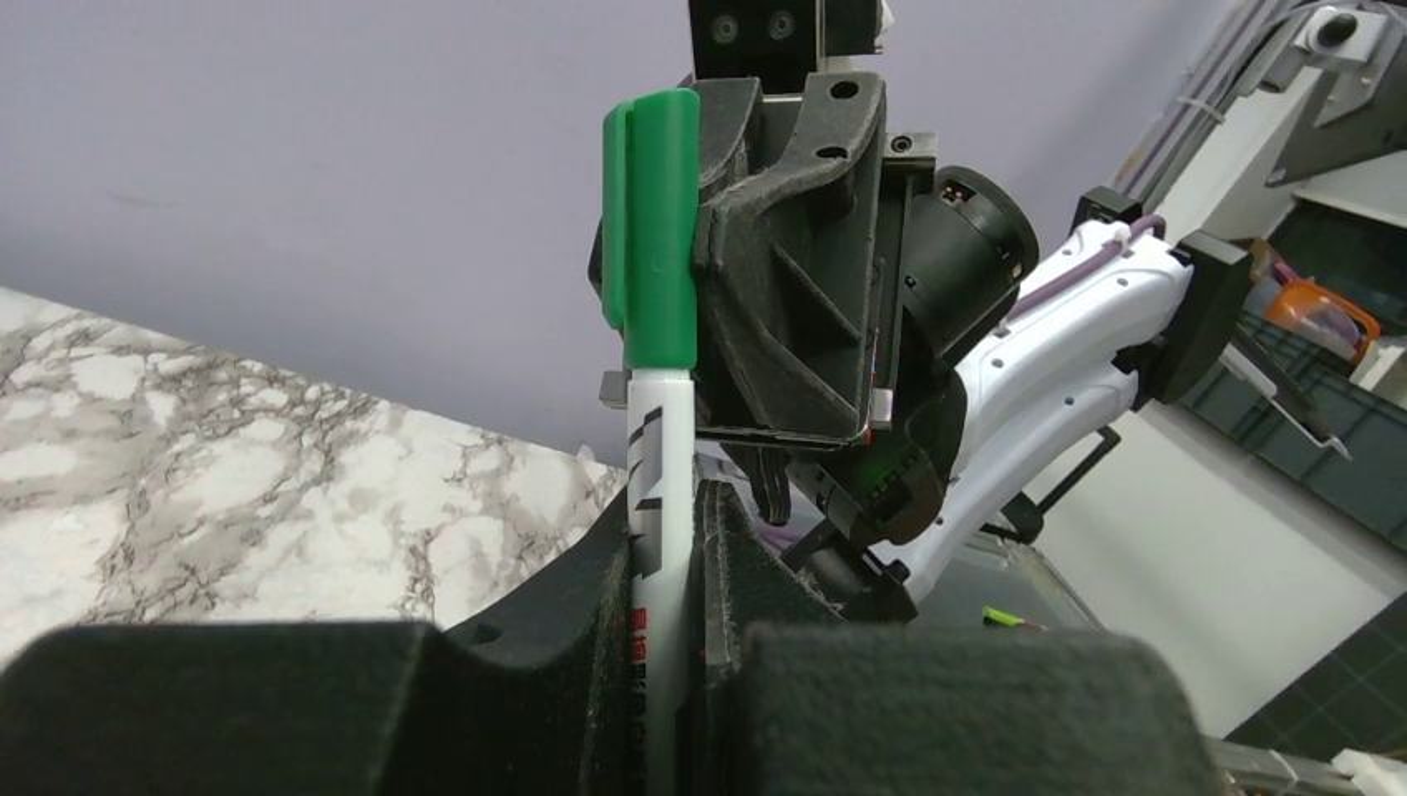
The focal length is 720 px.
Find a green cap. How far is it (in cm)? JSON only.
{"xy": [652, 123], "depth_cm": 10.6}
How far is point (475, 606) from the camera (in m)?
0.47
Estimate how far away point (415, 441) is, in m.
0.58
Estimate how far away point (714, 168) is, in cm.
17.1
